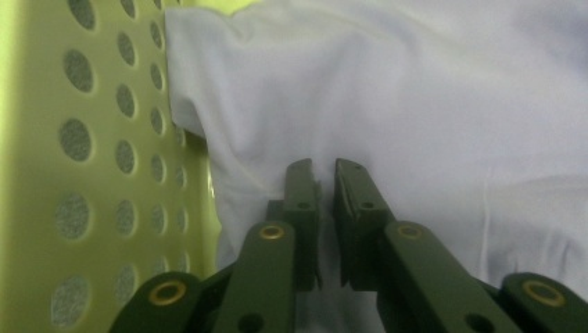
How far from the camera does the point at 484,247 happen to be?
0.350 feet

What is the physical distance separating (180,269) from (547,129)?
0.433 ft

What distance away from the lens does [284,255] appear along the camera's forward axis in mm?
64

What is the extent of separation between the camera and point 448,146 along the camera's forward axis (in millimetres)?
103

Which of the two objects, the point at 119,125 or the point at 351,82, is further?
the point at 351,82

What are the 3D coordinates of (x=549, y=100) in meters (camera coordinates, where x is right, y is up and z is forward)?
(0.086, 0.022, 0.101)

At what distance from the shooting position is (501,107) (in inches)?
3.94

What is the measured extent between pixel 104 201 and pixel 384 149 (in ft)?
0.272

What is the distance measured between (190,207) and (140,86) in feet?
0.151

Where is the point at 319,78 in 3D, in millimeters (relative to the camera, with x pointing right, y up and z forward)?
(8, 28, 97)

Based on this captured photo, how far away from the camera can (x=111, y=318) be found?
0.190ft

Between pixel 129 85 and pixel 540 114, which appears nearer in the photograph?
pixel 129 85

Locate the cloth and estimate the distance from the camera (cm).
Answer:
(387, 104), 10.0 cm

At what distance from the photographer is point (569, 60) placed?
10.3 centimetres

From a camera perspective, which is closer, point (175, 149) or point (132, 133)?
point (132, 133)

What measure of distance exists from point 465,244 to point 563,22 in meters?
0.082

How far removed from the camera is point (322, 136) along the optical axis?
102mm

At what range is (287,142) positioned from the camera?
101 mm
